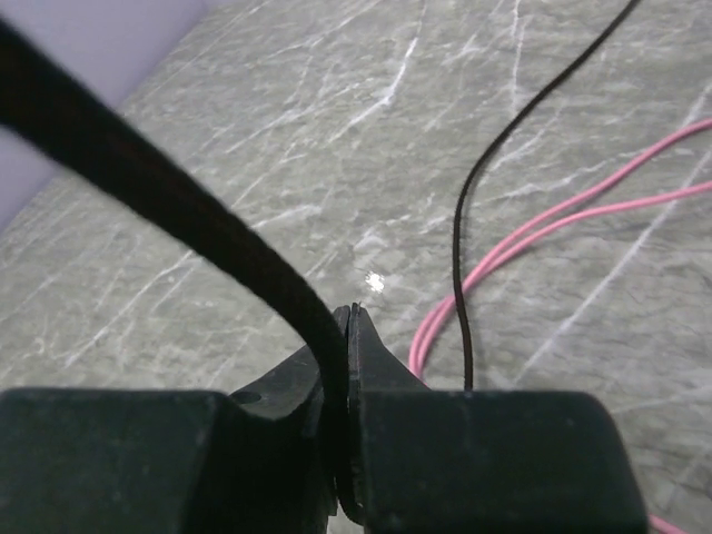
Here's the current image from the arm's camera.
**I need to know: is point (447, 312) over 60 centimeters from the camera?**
nope

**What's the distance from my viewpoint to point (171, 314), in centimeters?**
35.0 centimeters

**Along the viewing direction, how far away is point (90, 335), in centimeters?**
37.3 centimeters

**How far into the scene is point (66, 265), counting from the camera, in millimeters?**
454 millimeters

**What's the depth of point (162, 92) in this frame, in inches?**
24.3 inches

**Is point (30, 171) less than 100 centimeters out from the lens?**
yep

